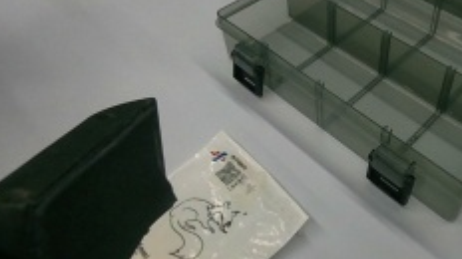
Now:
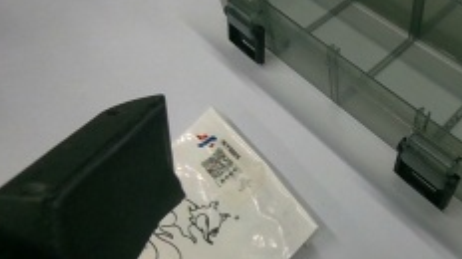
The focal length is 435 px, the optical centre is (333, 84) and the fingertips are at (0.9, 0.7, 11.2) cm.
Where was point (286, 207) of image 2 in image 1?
[284, 204]
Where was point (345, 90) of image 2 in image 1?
[328, 116]
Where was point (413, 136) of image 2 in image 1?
[379, 147]
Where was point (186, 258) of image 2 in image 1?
[206, 243]
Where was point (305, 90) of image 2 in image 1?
[296, 117]
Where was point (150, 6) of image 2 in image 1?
[166, 50]
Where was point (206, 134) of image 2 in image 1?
[218, 151]
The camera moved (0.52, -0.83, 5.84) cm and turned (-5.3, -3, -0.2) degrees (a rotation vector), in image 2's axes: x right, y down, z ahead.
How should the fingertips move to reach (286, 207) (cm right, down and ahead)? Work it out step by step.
Same point in image 1: (284, 204)
Lens distortion: small
Corrected for the turn = (284, 204) rotated by (5.3, 3, 0.2) degrees = (307, 161)
Shift in y = 161 - 207 = -46 px
Pixels from centre = 161 - 84 = 77 px
Depth = (focal length × move down - pixels from centre × move ahead) / shift = (435 × (-0.83) - 77 × 5.84) / (-46) = (-361.05 - 449.68) / (-46) = -810.73 / (-46) = 17.6 cm
Right of the camera = (x - centre x) × depth / focal length = (286 - 333) × 17.6 / 435 = -1.9 cm
Down from the camera = (y - centre y) × depth / focal length = (207 - 84) × 17.6 / 435 = 5.0 cm
From the fingertips = (right, down, depth) - fingertips = (-1.9, 5.0, 17.6) - (0.9, 0.7, 11.2) = (-2.8, 4.3, 6.4) cm
Is that point where the fingertips would close? no
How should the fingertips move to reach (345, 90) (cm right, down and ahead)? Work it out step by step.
Same point in image 1: (328, 116)
Lens distortion: small, but there's too little parallax to triangulate reliably
Estimated depth ≈ 20.0 cm
Right of the camera = (x - centre x) × depth / focal length = (345 - 333) × 20.0 / 435 = 0.6 cm
Down from the camera = (y - centre y) × depth / focal length = (90 - 84) × 20.0 / 435 = 0.3 cm
From the fingertips = (right, down, depth) - fingertips = (0.6, 0.3, 20.0) - (0.9, 0.7, 11.2) = (-0.3, -0.4, 8.8) cm
Is that point where the fingertips would close? no
